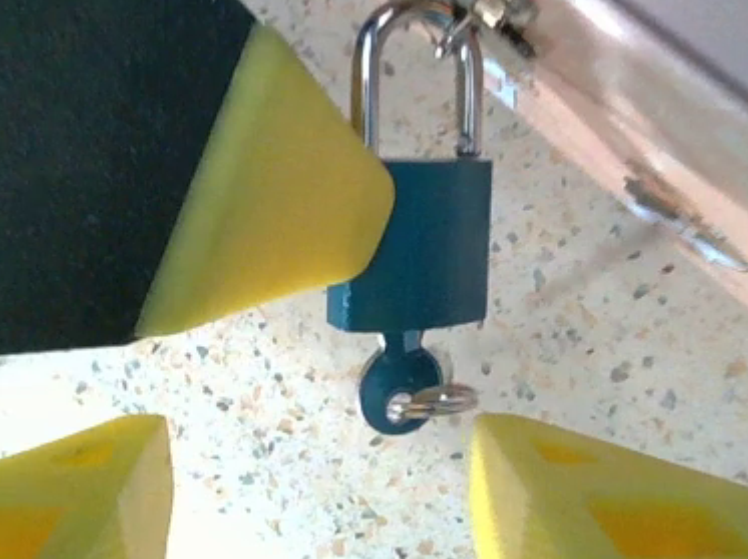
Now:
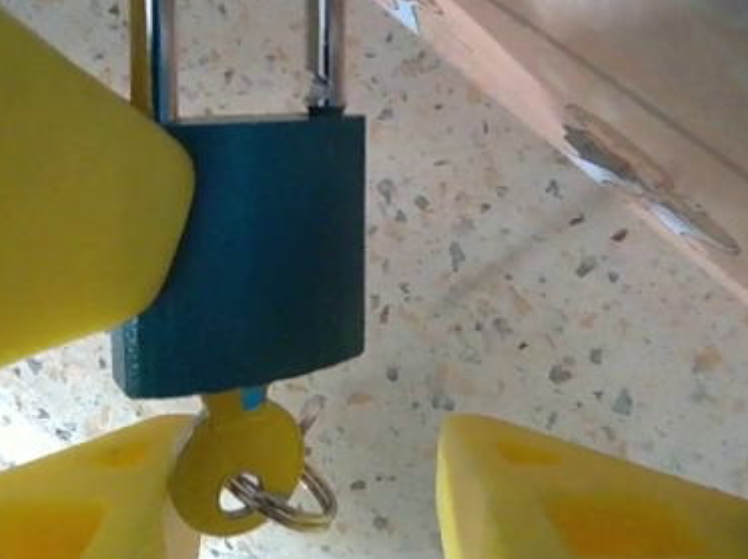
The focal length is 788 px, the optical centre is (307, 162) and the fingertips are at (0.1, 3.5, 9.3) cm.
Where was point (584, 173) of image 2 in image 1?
[639, 218]
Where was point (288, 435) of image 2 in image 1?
[432, 371]
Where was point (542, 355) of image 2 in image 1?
[605, 359]
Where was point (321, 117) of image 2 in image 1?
[464, 160]
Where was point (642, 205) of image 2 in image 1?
[684, 242]
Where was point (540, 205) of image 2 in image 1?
[605, 243]
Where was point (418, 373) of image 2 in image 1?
[506, 370]
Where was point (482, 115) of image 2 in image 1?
[561, 173]
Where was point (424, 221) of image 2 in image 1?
[513, 251]
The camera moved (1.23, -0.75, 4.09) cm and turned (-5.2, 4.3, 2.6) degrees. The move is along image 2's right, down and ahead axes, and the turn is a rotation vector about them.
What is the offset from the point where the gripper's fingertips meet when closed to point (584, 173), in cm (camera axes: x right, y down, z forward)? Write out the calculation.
Same point in image 1: (639, 218)
Lens distortion: small
Corrected for the turn = (639, 218) rotated by (5.2, -4.3, -2.6) degrees = (571, 132)
Shift in y = 132 − 173 = -41 px
Pixels from centre = 132 − 162 = -30 px
Depth = (focal length × move down − pixels from centre × move ahead) ÷ shift = (788 × (-0.75) − (-30) × 4.09) ÷ (-41) = (-591 − (-122.7)) ÷ (-41) = -468.3 ÷ (-41) = 11.4 cm
Right of the camera = (x − centre x) × depth ÷ focal length = (584 − 307) × 11.4 ÷ 788 = 4.0 cm
Down from the camera = (y − centre y) × depth ÷ focal length = (173 − 162) × 11.4 ÷ 788 = 0.2 cm
From the fingertips = (right, down, depth) − fingertips = (4.0, 0.2, 11.4) − (0.1, 3.5, 9.3) = (3.9, -3.3, 2.1) cm
Between the fingers? no
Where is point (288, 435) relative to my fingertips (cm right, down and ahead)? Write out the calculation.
Same point in image 1: (432, 371)
Lens distortion: small
Corrected for the turn = (432, 371) rotated by (5.2, -4.3, -2.6) degrees = (378, 290)
Shift in y = 290 − 435 = -145 px
Pixels from centre = 290 − 162 = 128 px
Depth = (focal length × move down − pixels from centre × move ahead) ÷ shift = (788 × (-0.75) − 128 × 4.09) ÷ (-145) = (-591 − 523.52) ÷ (-145) = -1114.52 ÷ (-145) = 7.7 cm
Right of the camera = (x − centre x) × depth ÷ focal length = (288 − 307) × 7.7 ÷ 788 = -0.2 cm
Down from the camera = (y − centre y) × depth ÷ focal length = (435 − 162) × 7.7 ÷ 788 = 2.7 cm
From the fingertips = (right, down, depth) − fingertips = (-0.2, 2.7, 7.7) − (0.1, 3.5, 9.3) = (-0.3, -0.8, -1.6) cm
Between the fingers? maybe
